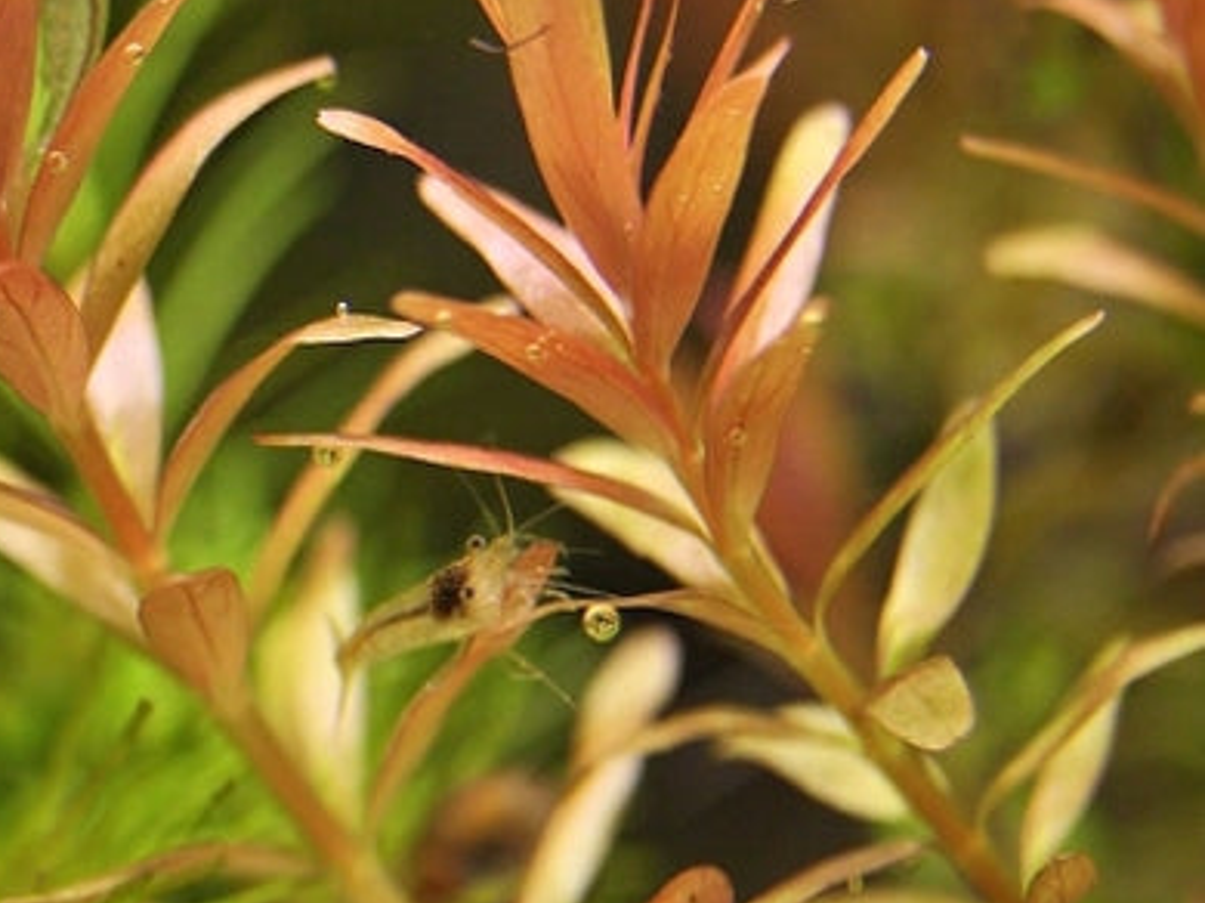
Estimate the distance between the camera and the green leaf at column 940, row 552. Reply in plain English.
=> The green leaf at column 940, row 552 appears at a camera distance of 6.9 inches.
Say the depth of the small shrimp at column 458, row 601. Reply in plain English.
=> The scene depth at the small shrimp at column 458, row 601 is 6.4 inches.
how long is the thing, the small shrimp at column 458, row 601
Reply in plain English.
=> Lengthwise, the small shrimp at column 458, row 601 comes in at around 0.5 inches.
How long is the green leaf at column 940, row 552 from one end to the other? Reply in plain English.
=> The estimated length of the green leaf at column 940, row 552 is 0.6 inches.
Next, the distance between the small shrimp at column 458, row 601 and the green leaf at column 940, row 552. Reply in plain English.
=> distance from the small shrimp at column 458, row 601 to the green leaf at column 940, row 552 is roughly 1.1 inches
